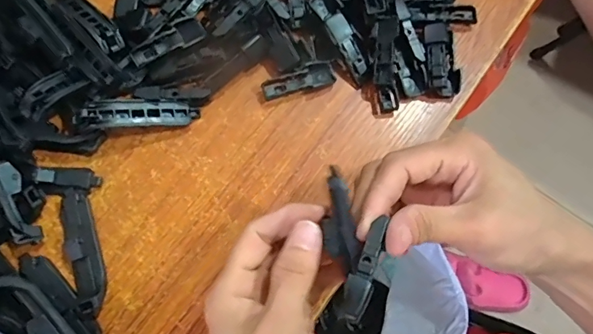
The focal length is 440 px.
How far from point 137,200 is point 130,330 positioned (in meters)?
0.078

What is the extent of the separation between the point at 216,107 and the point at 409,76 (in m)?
0.138

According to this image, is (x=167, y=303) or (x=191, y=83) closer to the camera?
(x=167, y=303)

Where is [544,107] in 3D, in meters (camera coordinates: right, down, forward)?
(0.544, -0.132, 0.971)

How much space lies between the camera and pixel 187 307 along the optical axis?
267 mm

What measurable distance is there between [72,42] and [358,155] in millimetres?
202

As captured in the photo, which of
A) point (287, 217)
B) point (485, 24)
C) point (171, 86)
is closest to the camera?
point (287, 217)

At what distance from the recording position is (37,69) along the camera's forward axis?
0.913 feet

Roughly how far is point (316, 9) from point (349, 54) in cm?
4.2

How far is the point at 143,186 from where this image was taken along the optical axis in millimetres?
284

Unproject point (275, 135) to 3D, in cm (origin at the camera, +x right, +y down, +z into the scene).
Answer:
(-1.5, -2.2, 29.8)

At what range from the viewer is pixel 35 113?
26.1 centimetres

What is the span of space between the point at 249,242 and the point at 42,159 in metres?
0.163

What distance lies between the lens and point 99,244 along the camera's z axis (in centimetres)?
26.9

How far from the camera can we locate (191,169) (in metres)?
0.288

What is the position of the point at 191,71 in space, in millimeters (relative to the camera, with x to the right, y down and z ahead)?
(-72, -66, 297)

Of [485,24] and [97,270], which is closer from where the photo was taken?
[97,270]

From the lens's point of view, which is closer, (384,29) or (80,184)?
(80,184)

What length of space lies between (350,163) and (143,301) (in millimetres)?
157

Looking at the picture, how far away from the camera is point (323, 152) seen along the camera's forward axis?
11.58 inches

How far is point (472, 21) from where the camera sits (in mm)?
321

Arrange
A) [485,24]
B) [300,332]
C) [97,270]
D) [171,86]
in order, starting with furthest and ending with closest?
[485,24]
[171,86]
[97,270]
[300,332]

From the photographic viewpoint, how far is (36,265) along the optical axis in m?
0.263
